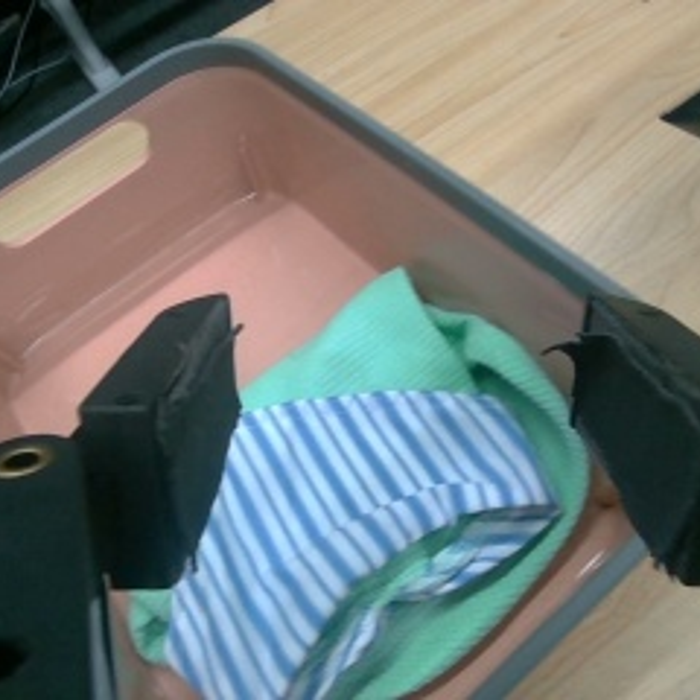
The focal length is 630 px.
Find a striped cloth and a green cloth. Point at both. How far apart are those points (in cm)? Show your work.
Striped cloth: pixel (363, 471), depth ≈ 22.7 cm
Green cloth: pixel (395, 345), depth ≈ 25.1 cm
Offset across the image ≈ 4.7 cm
Depth offset = 25.1 - 22.7 = 2.4 cm
Distance = sqrt(offset across the image^2 + depth offset^2) = sqrt(4.7^2 + 2.4^2) = 5.3 cm
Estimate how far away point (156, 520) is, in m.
0.076
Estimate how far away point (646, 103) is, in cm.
33.2
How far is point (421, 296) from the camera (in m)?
0.276
